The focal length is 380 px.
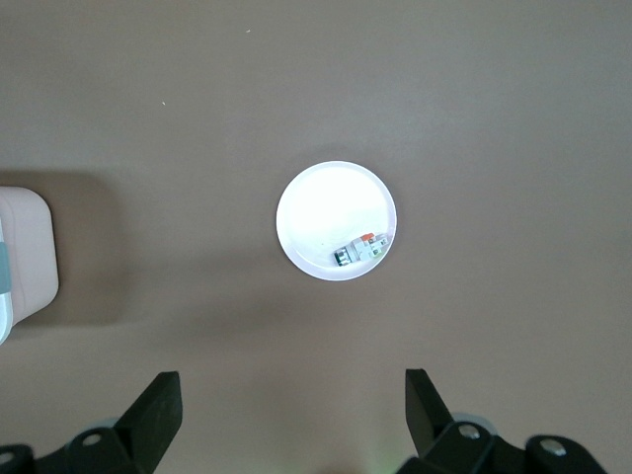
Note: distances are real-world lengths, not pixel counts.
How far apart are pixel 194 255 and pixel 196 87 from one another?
0.26 meters

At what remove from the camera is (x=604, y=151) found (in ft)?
1.92

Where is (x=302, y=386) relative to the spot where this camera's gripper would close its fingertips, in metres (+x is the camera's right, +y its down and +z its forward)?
(-0.016, 0.192, 0.484)

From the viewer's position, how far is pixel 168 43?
22.45 inches

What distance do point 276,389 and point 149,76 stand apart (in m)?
0.54

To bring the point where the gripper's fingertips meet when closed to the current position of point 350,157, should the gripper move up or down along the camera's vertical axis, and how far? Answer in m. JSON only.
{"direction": "up", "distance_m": 0.185}

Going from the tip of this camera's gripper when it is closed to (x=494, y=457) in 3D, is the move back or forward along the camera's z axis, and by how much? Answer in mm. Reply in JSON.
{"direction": "back", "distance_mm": 67}

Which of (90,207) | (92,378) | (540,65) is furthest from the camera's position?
(92,378)

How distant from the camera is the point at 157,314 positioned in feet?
2.08

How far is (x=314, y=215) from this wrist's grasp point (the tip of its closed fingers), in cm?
44.6

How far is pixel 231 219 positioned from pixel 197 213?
0.06 metres

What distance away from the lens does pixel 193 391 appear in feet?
2.14

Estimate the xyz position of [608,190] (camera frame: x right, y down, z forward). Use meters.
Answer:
(0.455, -0.076, 0.592)

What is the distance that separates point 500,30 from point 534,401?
23.70 inches

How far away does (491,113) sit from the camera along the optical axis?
0.58 m

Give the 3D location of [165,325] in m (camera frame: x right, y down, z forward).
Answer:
(-0.255, 0.145, 0.636)

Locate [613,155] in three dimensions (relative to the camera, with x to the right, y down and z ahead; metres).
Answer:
(0.456, -0.128, 0.584)

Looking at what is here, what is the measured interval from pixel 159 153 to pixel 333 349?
0.42 meters

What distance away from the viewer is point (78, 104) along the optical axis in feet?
1.92

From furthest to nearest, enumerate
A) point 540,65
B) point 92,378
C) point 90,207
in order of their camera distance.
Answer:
1. point 92,378
2. point 90,207
3. point 540,65

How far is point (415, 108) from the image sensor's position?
1.900 feet

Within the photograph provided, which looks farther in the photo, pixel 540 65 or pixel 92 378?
pixel 92 378

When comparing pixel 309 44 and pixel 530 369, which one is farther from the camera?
pixel 530 369

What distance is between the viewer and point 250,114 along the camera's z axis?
584 millimetres

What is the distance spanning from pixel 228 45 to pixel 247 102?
86mm

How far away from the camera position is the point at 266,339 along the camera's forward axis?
2.088 ft

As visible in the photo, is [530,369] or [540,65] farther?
[530,369]
